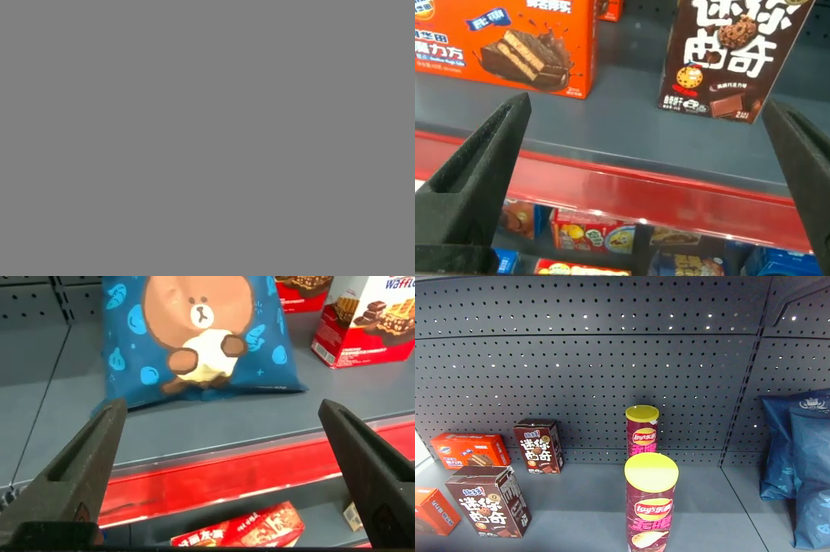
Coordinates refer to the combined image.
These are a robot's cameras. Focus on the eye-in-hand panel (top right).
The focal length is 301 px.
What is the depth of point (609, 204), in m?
0.22
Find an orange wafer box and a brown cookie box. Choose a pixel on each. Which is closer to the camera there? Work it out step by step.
Orange wafer box: at (486, 28), depth ≈ 23.9 cm
Brown cookie box: at (747, 28), depth ≈ 21.7 cm
Comparison: 21.7 < 23.9
Answer: brown cookie box
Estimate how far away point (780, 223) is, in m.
0.22
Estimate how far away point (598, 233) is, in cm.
55.9
